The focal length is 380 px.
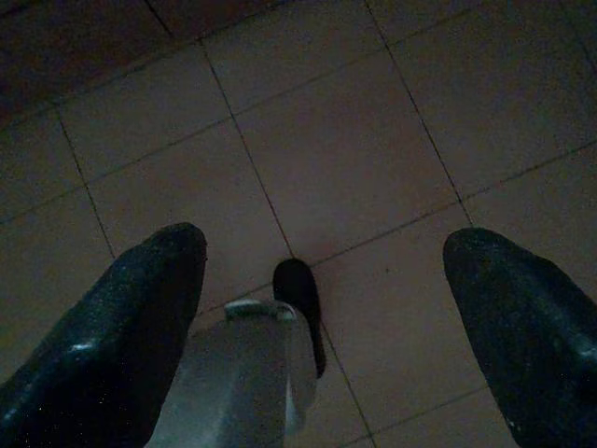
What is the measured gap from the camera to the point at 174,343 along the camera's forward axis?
0.079 metres

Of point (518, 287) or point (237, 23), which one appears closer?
point (518, 287)

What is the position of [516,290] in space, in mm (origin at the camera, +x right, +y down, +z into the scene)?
(40, 13, 69)

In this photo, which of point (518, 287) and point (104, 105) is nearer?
point (518, 287)

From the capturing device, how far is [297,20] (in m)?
0.653

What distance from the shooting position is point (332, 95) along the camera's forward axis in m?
0.649

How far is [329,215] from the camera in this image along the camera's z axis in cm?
64.3

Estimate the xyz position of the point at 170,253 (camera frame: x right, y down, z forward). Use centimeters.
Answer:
(-2.5, 0.6, 7.2)

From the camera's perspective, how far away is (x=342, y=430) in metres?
0.634

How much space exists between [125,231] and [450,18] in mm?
666

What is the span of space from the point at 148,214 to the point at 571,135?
720mm

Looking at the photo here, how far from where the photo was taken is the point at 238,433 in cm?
14.5

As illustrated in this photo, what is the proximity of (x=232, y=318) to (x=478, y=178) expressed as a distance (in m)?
0.496

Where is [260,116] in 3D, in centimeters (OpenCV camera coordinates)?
(-6.6, -17.9, 65.5)

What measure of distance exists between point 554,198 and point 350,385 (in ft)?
1.512

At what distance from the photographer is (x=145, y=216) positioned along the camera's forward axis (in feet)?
2.129

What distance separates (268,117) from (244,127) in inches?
1.74

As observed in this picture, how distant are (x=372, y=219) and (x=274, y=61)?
321 millimetres

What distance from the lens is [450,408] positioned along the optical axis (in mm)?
619

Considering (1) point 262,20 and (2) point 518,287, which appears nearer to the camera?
(2) point 518,287

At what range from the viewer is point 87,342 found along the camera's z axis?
5.6 centimetres
